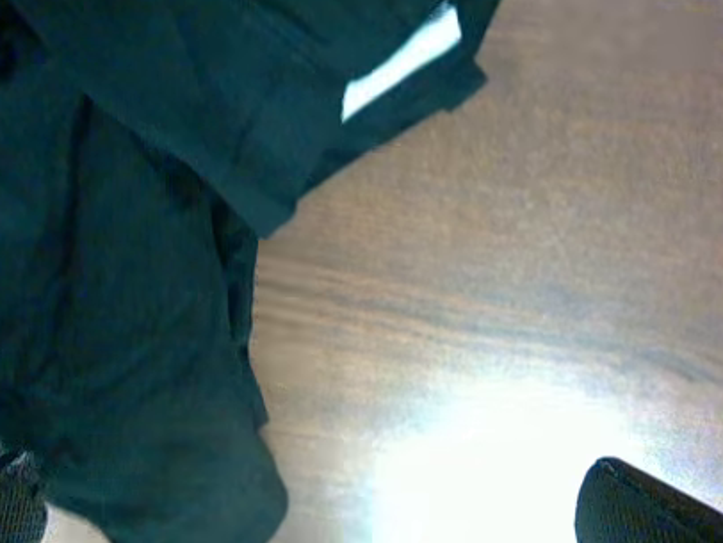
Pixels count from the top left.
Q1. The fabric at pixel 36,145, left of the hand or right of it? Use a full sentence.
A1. To grasp the fabric at pixel 36,145, the jaws have to slide left.

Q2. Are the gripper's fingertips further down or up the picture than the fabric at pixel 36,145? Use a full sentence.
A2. The gripper's fingertips are further down in the picture.

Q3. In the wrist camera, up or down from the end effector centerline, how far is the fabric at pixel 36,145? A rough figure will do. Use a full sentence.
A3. In the wrist camera image, the vertical offset of the fabric at pixel 36,145 from the gripper's pointing line is 10 millimetres up.

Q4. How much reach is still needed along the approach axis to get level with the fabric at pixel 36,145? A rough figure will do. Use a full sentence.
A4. Along the gripper's pointing direction, the fabric at pixel 36,145 lies ahead of the fingertips by 216 millimetres.

